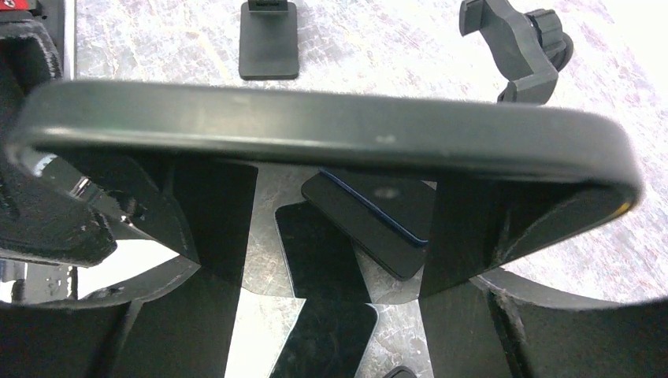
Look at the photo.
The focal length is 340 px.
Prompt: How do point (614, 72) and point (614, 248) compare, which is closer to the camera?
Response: point (614, 248)

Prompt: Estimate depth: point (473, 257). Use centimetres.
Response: about 7.1 cm

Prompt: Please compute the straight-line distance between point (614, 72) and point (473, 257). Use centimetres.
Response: about 53.0 cm

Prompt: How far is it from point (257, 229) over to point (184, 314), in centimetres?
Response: about 3.2 cm

